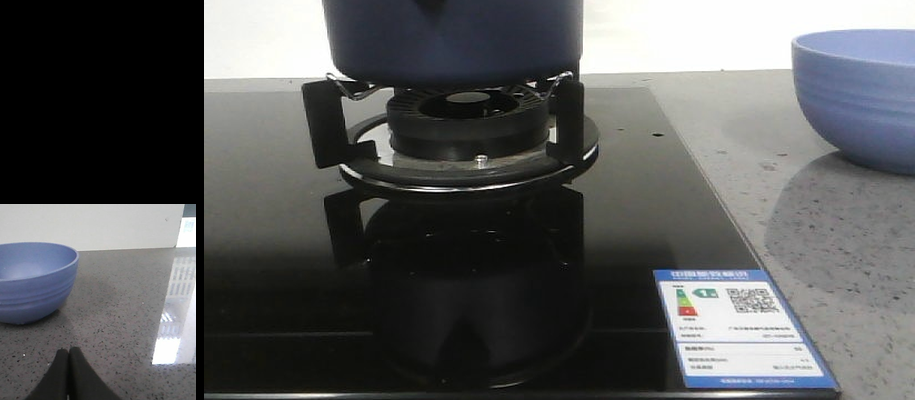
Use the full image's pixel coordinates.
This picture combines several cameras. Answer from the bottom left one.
What's the fingertip-to-target distance if the target is the bowl at (13, 281)? Tell me briefly. I'd put it at 10.5 cm.
